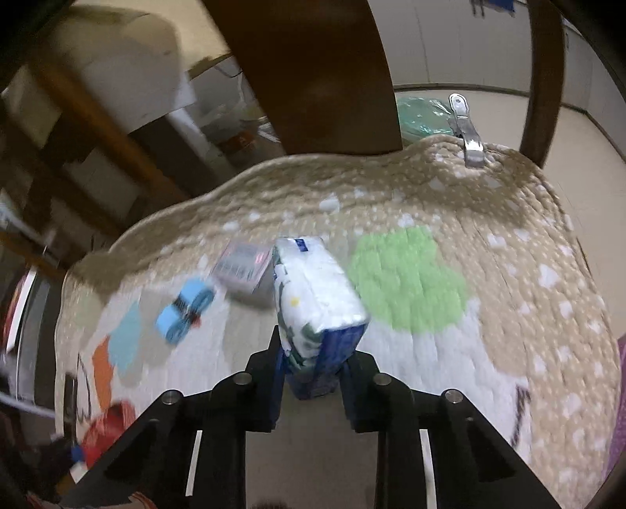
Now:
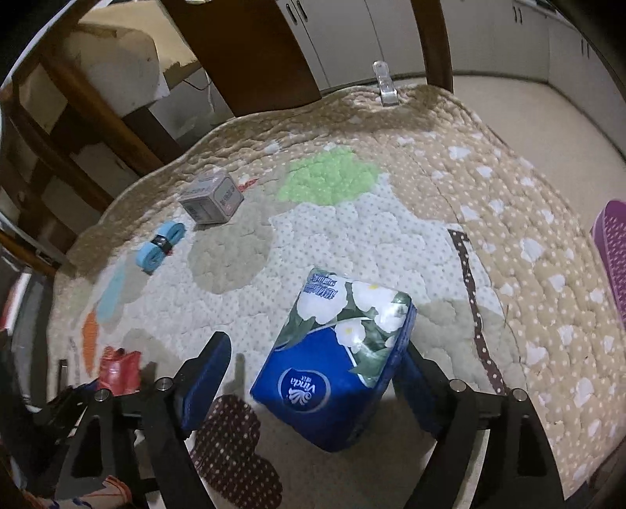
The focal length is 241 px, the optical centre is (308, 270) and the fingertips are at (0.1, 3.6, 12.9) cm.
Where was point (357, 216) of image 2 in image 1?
[436, 358]
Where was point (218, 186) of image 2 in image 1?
[264, 273]
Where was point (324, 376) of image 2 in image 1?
out of view
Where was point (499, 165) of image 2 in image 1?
[579, 301]
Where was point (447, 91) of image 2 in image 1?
[542, 171]
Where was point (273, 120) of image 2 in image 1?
[336, 168]
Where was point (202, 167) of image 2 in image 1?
[236, 211]
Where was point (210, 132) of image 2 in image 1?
[249, 168]
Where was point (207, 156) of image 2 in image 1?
[243, 198]
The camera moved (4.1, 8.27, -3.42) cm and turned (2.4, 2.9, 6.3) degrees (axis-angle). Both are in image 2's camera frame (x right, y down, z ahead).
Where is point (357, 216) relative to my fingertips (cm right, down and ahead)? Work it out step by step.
In image 1: (436, 358)
Lens distortion: too large to triangulate
Depth by eye ~ 15.4 cm
Right of the camera ~ 3.2 cm
Down from the camera ~ -3.6 cm
Offset = (right, down, depth) - fingertips = (3.2, -3.6, 15.4) - (0.1, 3.6, 12.9) = (3.1, -7.2, 2.5) cm
Between the fingers? no
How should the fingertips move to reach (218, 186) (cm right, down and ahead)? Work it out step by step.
In image 1: (264, 273)
Lens distortion: too large to triangulate
Depth by eye ~ 18.4 cm
Right of the camera ~ -7.6 cm
Down from the camera ~ -7.0 cm
Offset = (right, down, depth) - fingertips = (-7.6, -7.0, 18.4) - (0.1, 3.6, 12.9) = (-7.7, -10.6, 5.5) cm
Between the fingers? no
